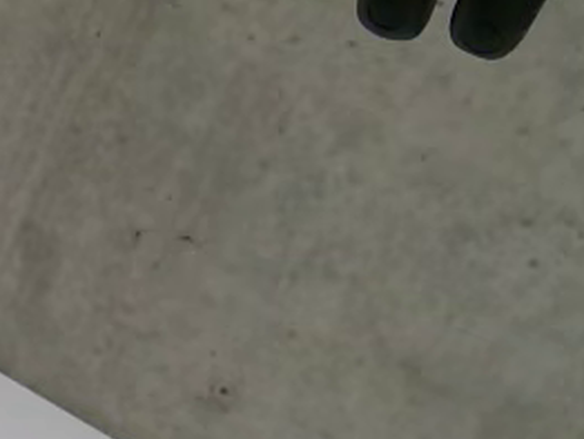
Distance from pixel x=462, y=159 to pixel x=259, y=393? In cm, please.
22.0

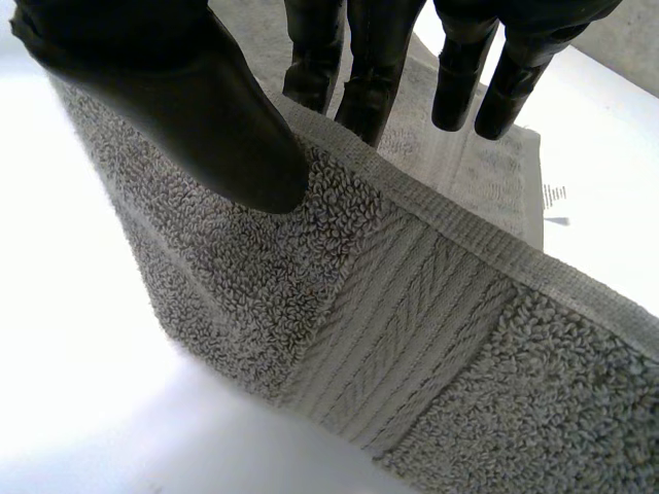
Distance from pixel x=568, y=64 to pixel x=556, y=89? In cm, please.
11.8

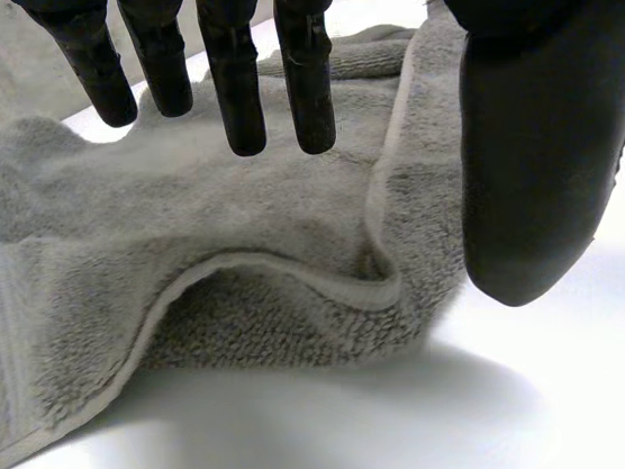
Distance from pixel x=126, y=46 to pixel x=41, y=88? In cm, please.
14.9

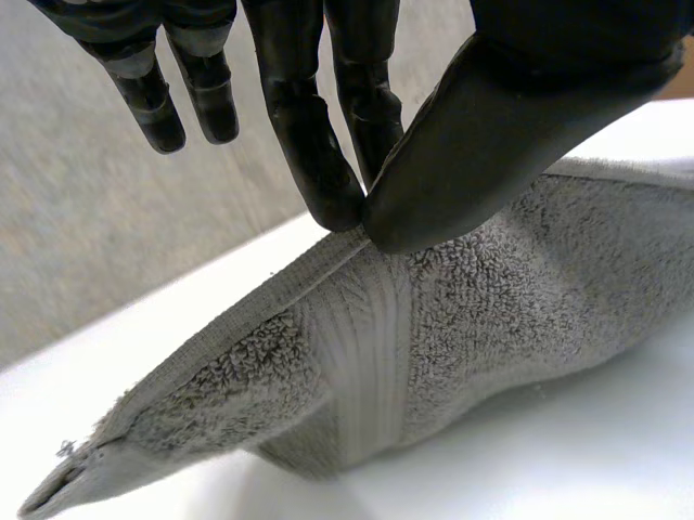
Distance from pixel x=291, y=255 to pixel x=107, y=401? In cm, please.
29.3

